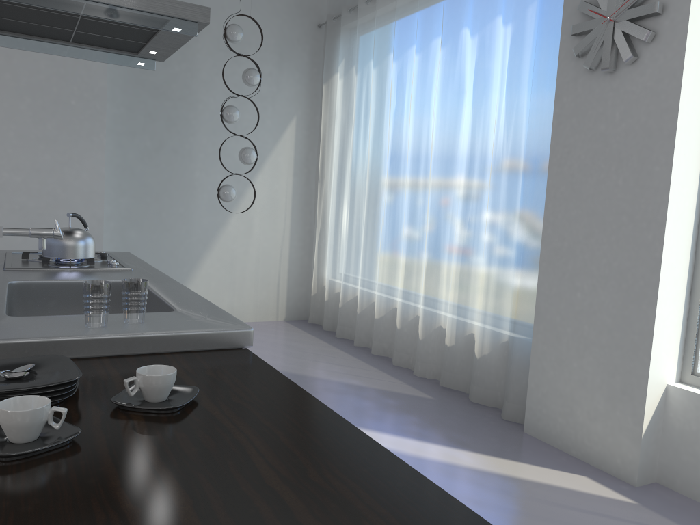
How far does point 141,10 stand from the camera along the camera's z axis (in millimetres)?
2552

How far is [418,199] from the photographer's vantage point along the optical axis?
4.69m

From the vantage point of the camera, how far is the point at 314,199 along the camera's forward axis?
6.44m

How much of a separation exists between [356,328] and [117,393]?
13.8 ft

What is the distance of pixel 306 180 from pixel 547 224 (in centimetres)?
340

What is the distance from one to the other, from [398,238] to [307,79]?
2.28 metres

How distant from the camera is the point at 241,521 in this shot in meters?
0.79

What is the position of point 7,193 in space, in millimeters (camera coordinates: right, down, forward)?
(-2451, -491, 4335)

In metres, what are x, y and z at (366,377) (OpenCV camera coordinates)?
(0.12, 0.86, 4.51)

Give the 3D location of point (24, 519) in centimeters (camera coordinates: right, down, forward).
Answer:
(-41, 33, 77)

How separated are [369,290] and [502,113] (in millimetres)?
2061

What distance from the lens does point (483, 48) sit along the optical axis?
13.2 feet

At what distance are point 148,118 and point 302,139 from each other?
1543 millimetres

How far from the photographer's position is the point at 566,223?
3321 millimetres

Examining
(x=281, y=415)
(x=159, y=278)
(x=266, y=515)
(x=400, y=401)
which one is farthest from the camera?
(x=400, y=401)

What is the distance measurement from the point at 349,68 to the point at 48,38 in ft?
9.92

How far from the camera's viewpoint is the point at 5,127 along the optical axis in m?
4.28

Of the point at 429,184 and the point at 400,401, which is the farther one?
the point at 429,184

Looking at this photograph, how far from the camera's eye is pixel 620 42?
298 centimetres

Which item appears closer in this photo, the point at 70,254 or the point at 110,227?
the point at 70,254

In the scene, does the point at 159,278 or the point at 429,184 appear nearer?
the point at 159,278

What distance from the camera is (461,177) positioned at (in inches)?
167

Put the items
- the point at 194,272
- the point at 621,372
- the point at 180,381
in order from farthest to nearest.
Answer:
the point at 194,272 → the point at 621,372 → the point at 180,381
